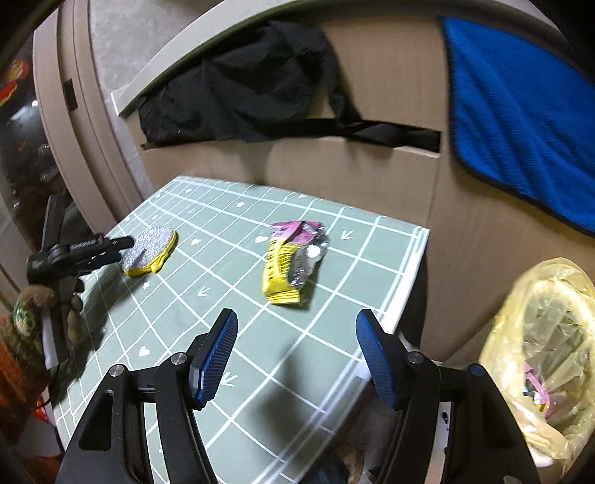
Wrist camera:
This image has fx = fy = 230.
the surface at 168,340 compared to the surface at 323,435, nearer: The surface at 323,435
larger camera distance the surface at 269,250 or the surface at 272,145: The surface at 272,145
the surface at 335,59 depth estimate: 0.17 meters
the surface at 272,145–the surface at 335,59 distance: 0.18 meters
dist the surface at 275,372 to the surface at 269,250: 0.11 meters
